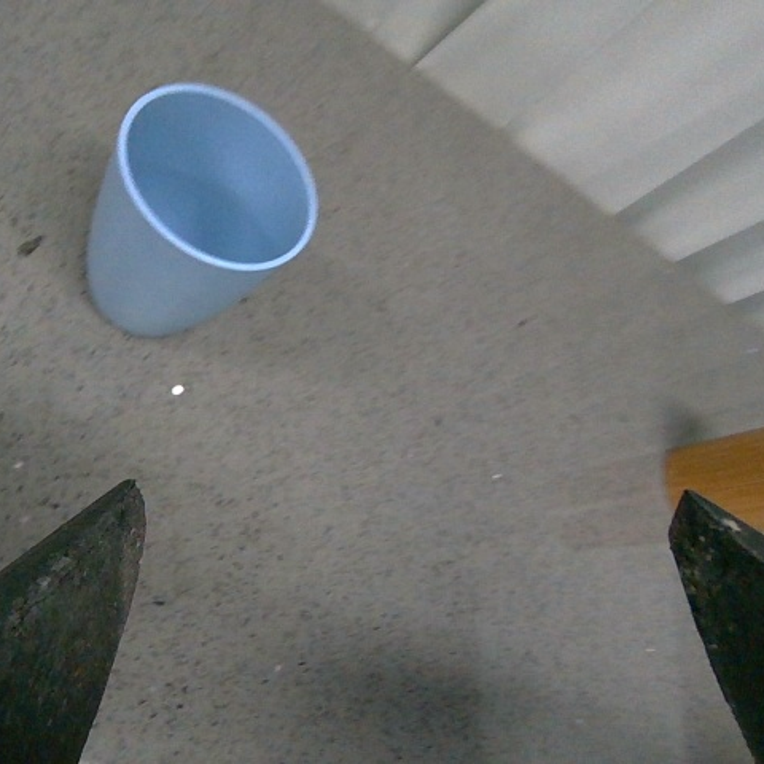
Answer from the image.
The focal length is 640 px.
- Is the blue cup inside 10 centimeters of the manipulator's finger tips? Write 1 for yes and 0 for no.
- 0
